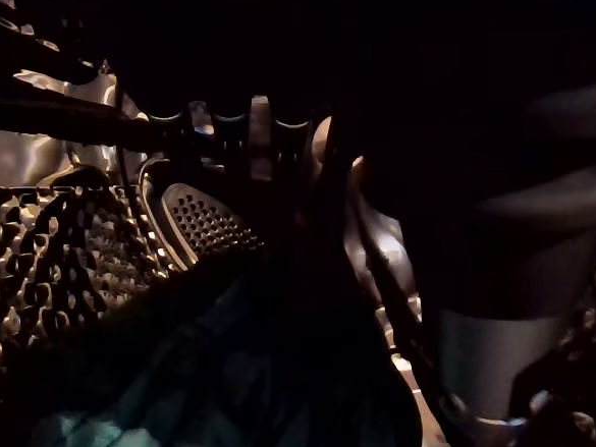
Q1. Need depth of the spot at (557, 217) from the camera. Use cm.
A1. Around 9.9 cm

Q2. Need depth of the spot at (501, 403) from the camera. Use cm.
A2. Around 15.0 cm

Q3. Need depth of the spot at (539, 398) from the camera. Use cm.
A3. Around 15.0 cm

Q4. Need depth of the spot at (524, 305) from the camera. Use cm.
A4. Around 12.8 cm

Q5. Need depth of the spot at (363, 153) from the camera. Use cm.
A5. Around 6.2 cm

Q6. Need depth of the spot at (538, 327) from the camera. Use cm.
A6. Around 13.1 cm

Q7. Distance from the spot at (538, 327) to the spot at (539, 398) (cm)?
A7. Around 4.9 cm

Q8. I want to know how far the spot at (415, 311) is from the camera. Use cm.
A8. Around 16.3 cm

